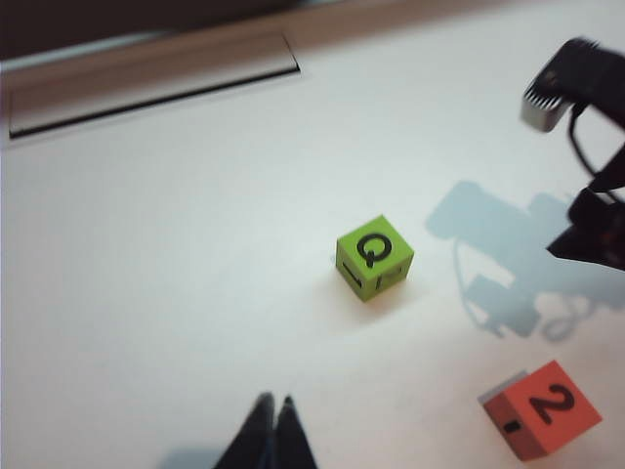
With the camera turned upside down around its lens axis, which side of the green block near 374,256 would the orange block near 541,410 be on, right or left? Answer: Left
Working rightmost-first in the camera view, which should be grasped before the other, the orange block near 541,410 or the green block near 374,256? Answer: The orange block
